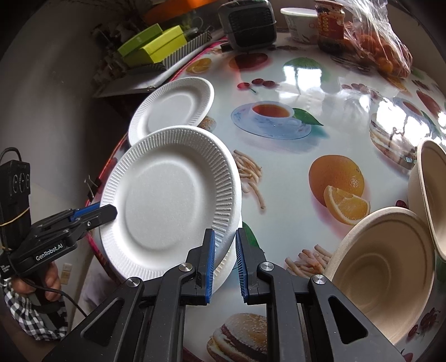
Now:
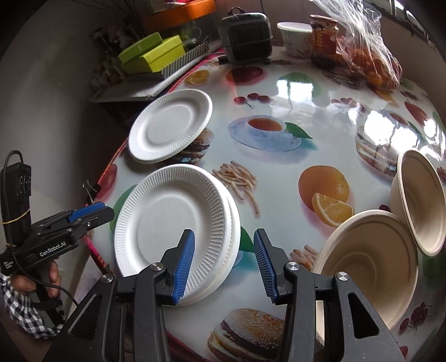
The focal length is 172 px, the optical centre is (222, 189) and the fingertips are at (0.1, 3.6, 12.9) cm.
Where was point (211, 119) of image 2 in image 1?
[213, 106]
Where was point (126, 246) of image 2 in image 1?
[127, 245]
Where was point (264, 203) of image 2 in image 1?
[270, 197]
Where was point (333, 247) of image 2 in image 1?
[348, 248]
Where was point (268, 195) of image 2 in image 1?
[275, 188]
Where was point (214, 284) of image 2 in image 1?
[214, 285]
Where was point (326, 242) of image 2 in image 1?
[341, 243]
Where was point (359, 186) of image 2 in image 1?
[374, 178]
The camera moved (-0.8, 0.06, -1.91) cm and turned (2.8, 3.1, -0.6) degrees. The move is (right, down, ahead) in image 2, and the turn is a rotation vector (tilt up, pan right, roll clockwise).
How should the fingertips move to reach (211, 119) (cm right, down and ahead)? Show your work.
Match in image 1: (213, 106)
Lens distortion: small
With the camera's turn undone = (213, 106) rotated by (-2.8, -3.1, 0.6) degrees = (205, 116)
Disparity in x = 205 - 211 = -6 px, too small to triangulate
Estimated depth ~ 27.0 cm
Right of the camera ~ -1.8 cm
Down from the camera ~ -11.6 cm
Offset = (right, down, depth) - fingertips = (-1.8, -11.6, 27.0) - (0.1, 3.6, 12.9) = (-1.9, -15.2, 14.1) cm
Between the fingers? no
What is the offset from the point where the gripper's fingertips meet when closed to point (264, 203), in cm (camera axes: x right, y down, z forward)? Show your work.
Match in image 1: (270, 197)
Lens distortion: small
With the camera's turn undone = (270, 197) rotated by (-2.8, -3.1, 0.6) degrees = (260, 206)
Disparity in x = 260 - 264 = -4 px, too small to triangulate
Estimated depth ~ 18.7 cm
Right of the camera = (x - centre x) * depth / focal length = (264 - 222) * 18.7 / 172 = 4.6 cm
Down from the camera = (y - centre y) * depth / focal length = (203 - 189) * 18.7 / 172 = 1.5 cm
Offset = (right, down, depth) - fingertips = (4.6, 1.5, 18.7) - (0.1, 3.6, 12.9) = (4.5, -2.1, 5.8) cm
Between the fingers? no
